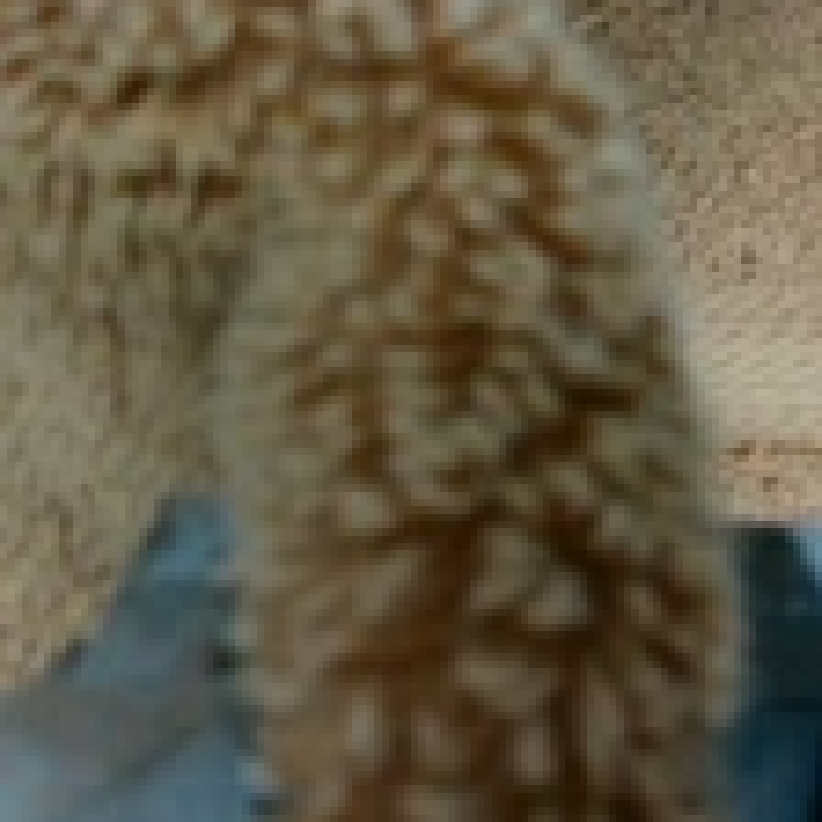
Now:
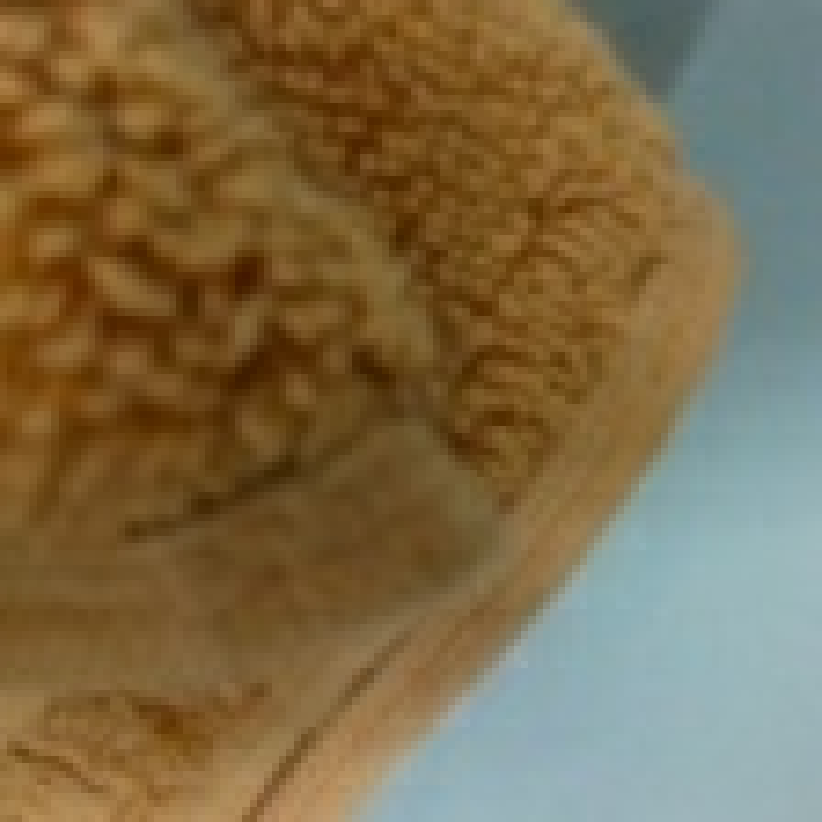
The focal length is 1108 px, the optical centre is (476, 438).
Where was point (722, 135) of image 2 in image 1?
out of view
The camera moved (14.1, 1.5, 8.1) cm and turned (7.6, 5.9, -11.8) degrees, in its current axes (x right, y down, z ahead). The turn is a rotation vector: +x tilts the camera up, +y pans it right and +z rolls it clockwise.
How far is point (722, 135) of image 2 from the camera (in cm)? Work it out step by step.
Match in image 1: out of view, so can't triangulate
Estimated depth ≈ 9.5 cm
